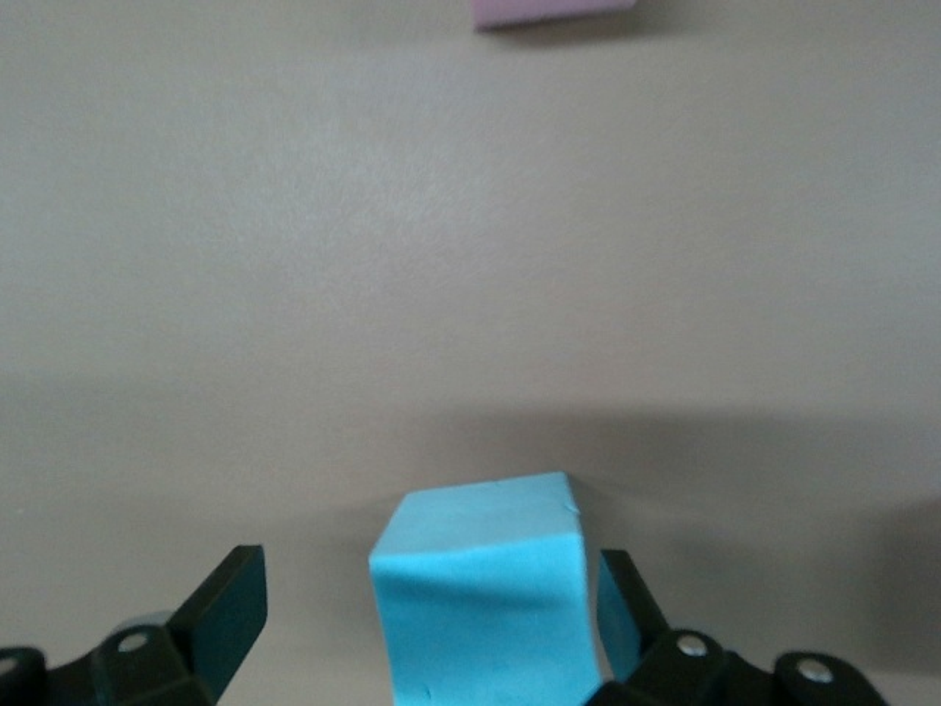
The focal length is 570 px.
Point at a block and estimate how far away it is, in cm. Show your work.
Pixel: (478, 569)
Edges: (379, 614), (587, 585)
Size in pixels = √((587 - 379)² + (614 - 585)²) = 210 px
True size ≈ 6.3 cm
Distance = focal length · true size / size in pixels = 570 · 6.3 / 210 = 17.1 cm
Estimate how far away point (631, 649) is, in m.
0.117
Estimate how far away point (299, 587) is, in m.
0.240
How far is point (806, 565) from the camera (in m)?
0.222
